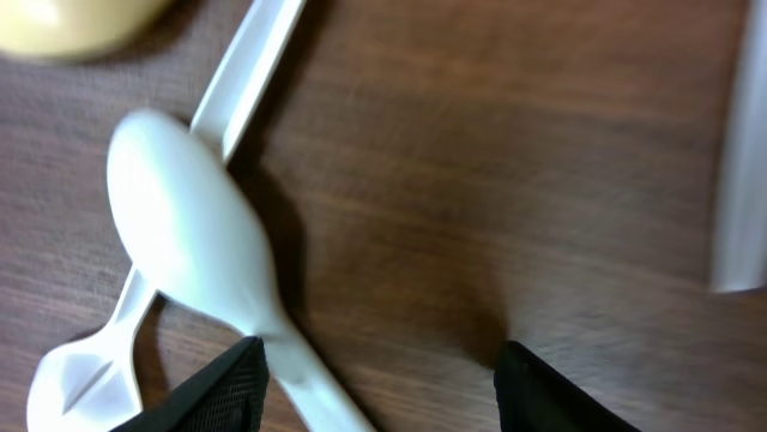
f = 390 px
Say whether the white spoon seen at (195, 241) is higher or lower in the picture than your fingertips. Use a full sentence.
In the picture, the white spoon seen at (195, 241) appears higher than the fingertips.
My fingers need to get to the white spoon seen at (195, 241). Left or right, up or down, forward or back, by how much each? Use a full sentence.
My fingers reach the white spoon seen at (195, 241) once I move 1.6in to the left, 1.2in up and 0.1in forward.
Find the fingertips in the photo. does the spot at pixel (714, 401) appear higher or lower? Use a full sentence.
The spot at pixel (714, 401) is lower in the photo.
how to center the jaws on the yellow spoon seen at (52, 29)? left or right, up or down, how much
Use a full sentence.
Aligning the claw with the yellow spoon seen at (52, 29) in the end effector's frame takes 2.6in to the left and 2.9in up.
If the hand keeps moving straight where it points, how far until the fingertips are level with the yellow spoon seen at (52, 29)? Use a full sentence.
Along the tool axis, the yellow spoon seen at (52, 29) sits beyond the tool tip by 0.5in.
